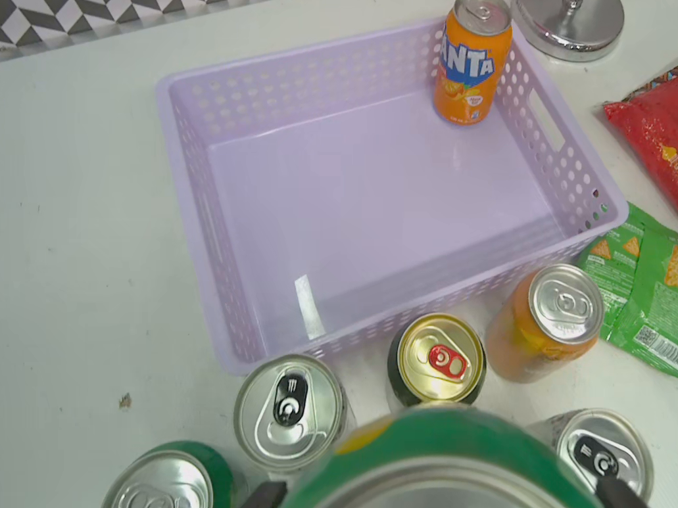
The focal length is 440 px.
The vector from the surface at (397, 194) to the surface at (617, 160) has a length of 25.7 cm.
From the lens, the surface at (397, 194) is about 45.0 cm away.
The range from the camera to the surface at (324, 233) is 43.6 cm.
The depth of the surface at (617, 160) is 45.5 cm.
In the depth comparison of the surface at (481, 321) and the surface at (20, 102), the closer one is the surface at (481, 321).
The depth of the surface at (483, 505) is 6.4 cm.
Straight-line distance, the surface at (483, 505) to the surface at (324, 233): 37.8 cm.
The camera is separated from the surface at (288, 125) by 48.9 cm.
